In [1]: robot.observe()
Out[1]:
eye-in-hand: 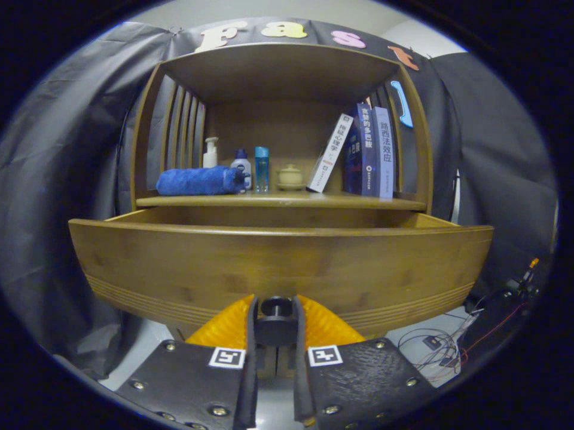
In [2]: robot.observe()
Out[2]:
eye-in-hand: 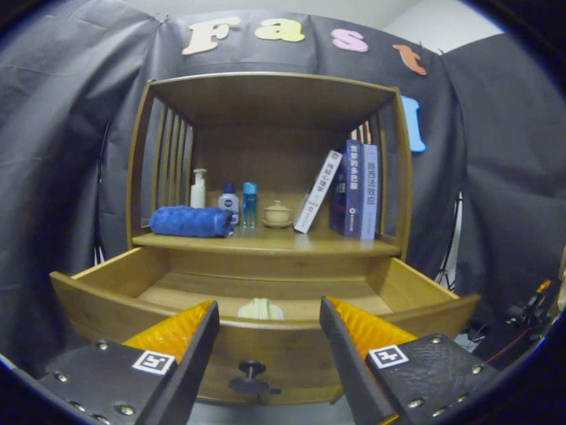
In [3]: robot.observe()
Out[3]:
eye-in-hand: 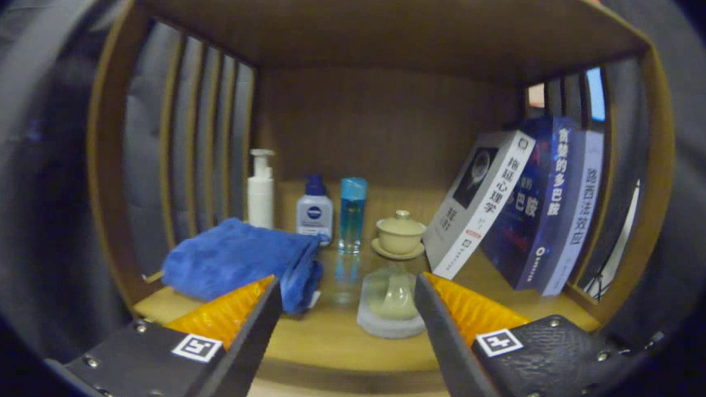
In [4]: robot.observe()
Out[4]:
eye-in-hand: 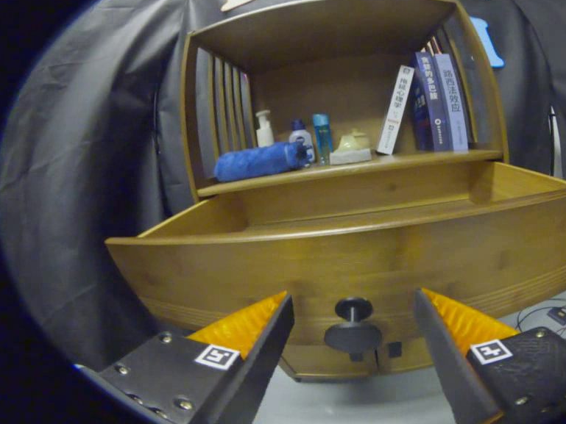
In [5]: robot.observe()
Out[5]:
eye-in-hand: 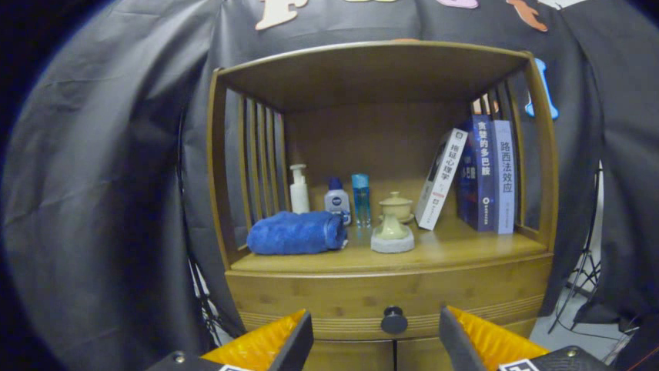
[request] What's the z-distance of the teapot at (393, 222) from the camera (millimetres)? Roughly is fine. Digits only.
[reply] 413
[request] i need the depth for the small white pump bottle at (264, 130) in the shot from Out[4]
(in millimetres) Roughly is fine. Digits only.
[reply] 625
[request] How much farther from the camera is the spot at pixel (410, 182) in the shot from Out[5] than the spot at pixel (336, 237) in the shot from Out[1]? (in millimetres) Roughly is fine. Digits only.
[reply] 522
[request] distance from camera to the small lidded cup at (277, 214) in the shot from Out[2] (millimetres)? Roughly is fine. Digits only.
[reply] 622
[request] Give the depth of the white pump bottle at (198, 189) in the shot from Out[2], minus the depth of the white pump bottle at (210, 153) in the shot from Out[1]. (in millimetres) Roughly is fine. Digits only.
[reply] 103
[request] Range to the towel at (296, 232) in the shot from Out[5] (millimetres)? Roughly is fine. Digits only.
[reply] 420
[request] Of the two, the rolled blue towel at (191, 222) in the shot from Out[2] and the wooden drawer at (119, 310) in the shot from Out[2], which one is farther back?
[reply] rolled blue towel
